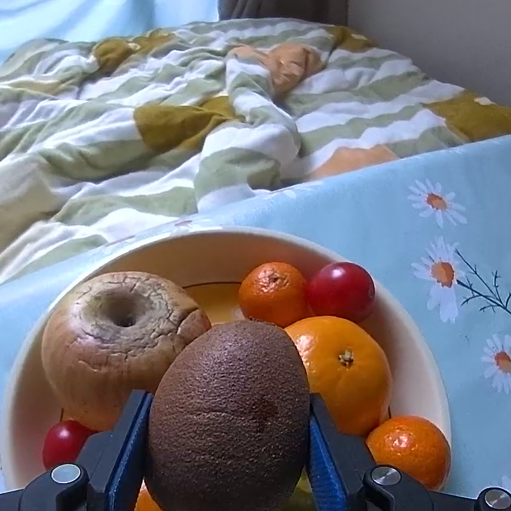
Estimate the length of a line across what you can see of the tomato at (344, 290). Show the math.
Actual span ≈ 3.3 cm
Endpoints: (306, 284), (374, 295)
Span in the image = √((374 - 306)² + (295 - 284)²) = 69 px
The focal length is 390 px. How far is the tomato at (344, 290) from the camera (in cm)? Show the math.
Depth = focal length · actual span / span in the image = 390 · 3.3 / 69 = 18.7 cm
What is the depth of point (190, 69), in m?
0.748
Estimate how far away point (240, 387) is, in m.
0.099
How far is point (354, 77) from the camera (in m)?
0.750
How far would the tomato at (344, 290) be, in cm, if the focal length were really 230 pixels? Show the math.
Depth = focal length · actual span / span in the image = 230 · 3.3 / 69 = 11.0 cm
